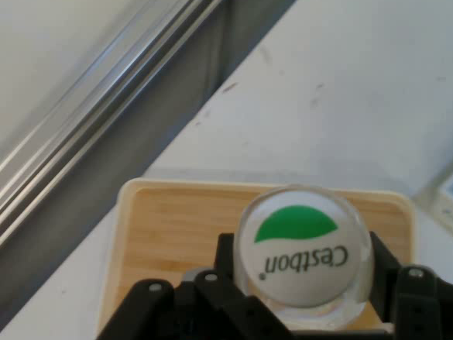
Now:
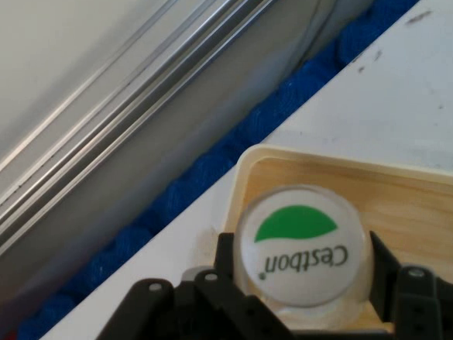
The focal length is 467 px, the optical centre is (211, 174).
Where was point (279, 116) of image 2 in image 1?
hidden
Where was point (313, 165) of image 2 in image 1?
[171, 191]
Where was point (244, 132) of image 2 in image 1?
hidden
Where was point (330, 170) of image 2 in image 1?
[182, 193]
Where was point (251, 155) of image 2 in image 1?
[130, 187]
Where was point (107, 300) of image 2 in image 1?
[35, 312]
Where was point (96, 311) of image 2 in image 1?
[28, 322]
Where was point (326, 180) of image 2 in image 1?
[180, 200]
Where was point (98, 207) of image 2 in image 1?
[41, 256]
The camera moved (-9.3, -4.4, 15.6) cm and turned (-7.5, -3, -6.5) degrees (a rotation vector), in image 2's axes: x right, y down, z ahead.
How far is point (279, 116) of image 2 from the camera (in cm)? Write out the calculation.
Match in image 1: hidden, so can't triangulate
Depth ≈ 60.8 cm
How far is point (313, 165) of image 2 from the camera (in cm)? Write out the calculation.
Match in image 1: (171, 191)
Lens distortion: small
Without the rotation = (171, 191) rotated by (7.5, 3, 6.5) degrees = (197, 127)
Disparity in x = 197 − 313 = -116 px
Pixels from centre = 197 − 211 = -14 px
Depth = (focal length × move right − pixels from centre × move ahead) / disparity = (467 × (-9.3) − (-14) × 15.6) / (-116) = (-4343.1 − (-218.4)) / (-116) = -4124.7 / (-116) = 35.6 cm
